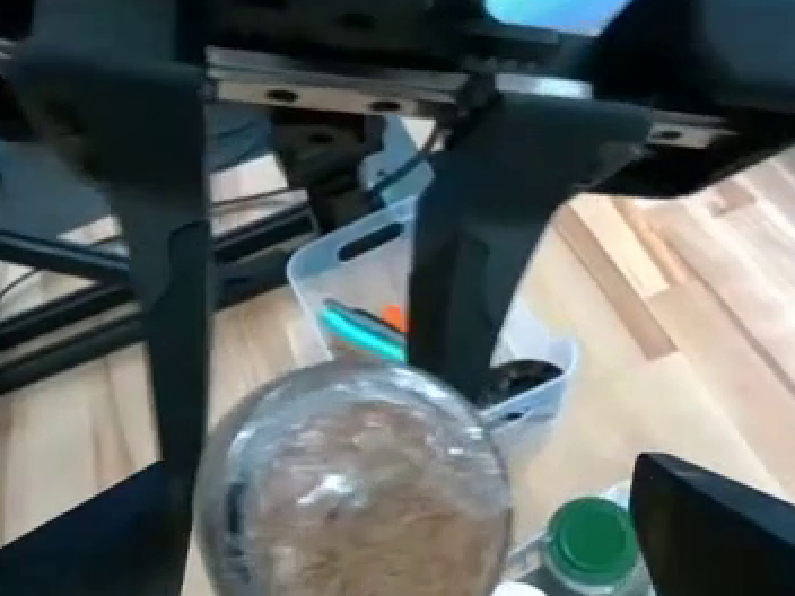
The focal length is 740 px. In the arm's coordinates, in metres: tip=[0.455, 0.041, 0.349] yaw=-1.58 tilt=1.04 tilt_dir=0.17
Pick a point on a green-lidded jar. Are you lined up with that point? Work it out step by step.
Green-lidded jar: pixel (597, 579)
Where the gripper would land if it went straight down: (429, 497)
Error right in the image ≈ 0.028 m
Error up in the image ≈ 0.078 m (measured parallel to the ground, though from here the point appears below the landing spot)
Image right, in the arm's axes = (cos(yaw), sin(yaw)) = (cos(-1.58), sin(-1.58)) = (-0.009, -1.000)
Image up, in the arm's axes = (-sin(yaw), cos(yaw)) = (1.000, -0.009)
Move = error right · image right + error up · image up = 0.028 · (-0.009, -1.000) + 0.078 · (1.000, -0.009) = (0.078, -0.029) m
Target = tip + move = (0.455, 0.041) + (0.078, -0.029) = (0.533, 0.012) m
Length of the move = √(0.078² + (-0.029)²) = 0.083 m
Lined up (within 0.02 m)? 0.083 ≥ 0.02, so no
